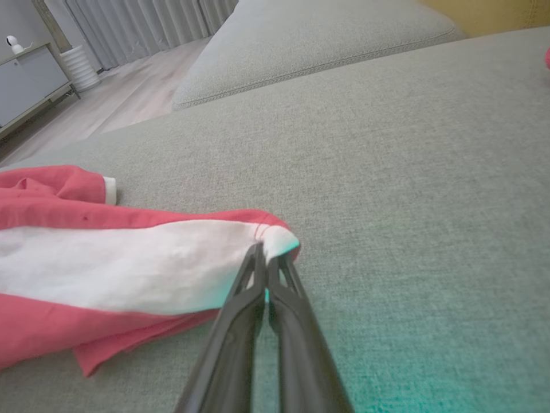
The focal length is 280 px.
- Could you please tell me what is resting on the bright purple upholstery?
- The upholstery is actually grey, not purple, and a red and white fabric item is resting on it.
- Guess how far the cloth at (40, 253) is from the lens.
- 0.130 metres
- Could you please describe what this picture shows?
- A gripper is pinching the end of a red and white piece of fabric lying on a grey upholstered surface, with a cushion, a wooden-looking floor and curtains in the background.
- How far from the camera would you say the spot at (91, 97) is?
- 2.484 metres
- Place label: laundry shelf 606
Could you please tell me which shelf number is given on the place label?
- Shelf 606
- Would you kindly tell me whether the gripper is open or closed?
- The gripper is closed, with its tips together.
